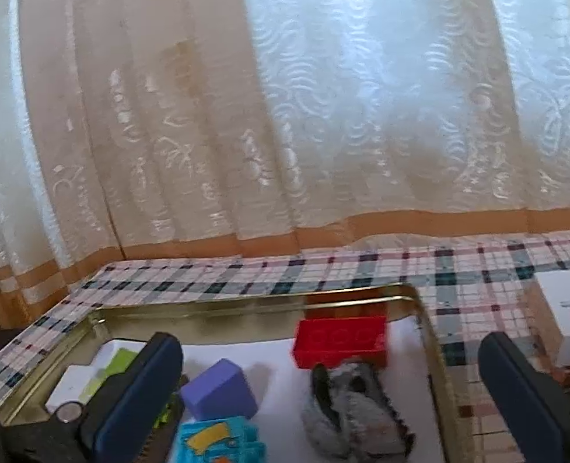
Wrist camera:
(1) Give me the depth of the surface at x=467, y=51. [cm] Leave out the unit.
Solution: 28.6
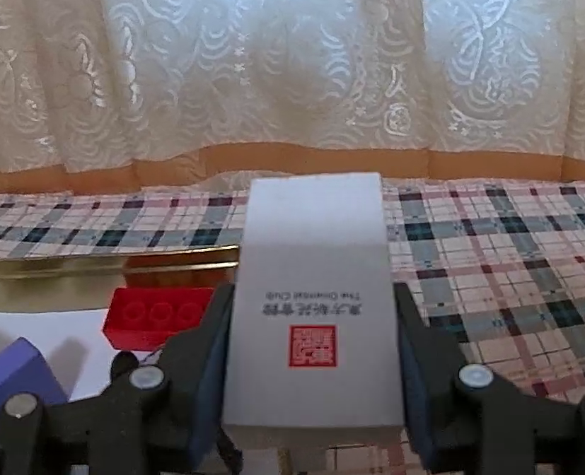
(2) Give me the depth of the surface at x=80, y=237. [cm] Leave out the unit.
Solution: 34.6
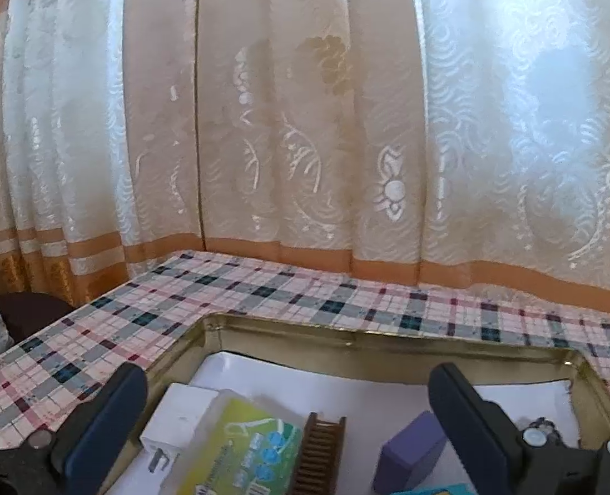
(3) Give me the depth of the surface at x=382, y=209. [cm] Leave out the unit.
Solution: 37.9
